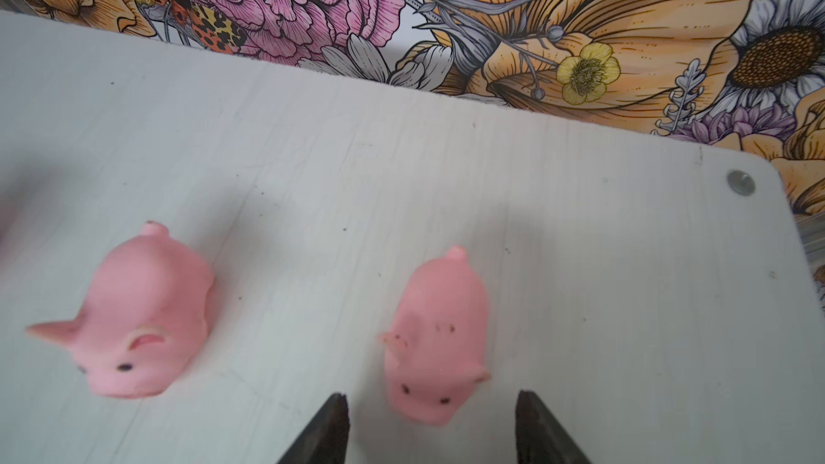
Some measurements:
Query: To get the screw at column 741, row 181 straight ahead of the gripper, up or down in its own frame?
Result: up
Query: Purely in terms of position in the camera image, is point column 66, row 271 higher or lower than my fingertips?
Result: higher
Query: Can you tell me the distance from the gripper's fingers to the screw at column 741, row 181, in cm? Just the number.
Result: 17.2
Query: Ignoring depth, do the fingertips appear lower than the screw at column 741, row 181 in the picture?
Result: yes
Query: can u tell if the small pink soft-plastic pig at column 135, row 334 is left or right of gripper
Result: left
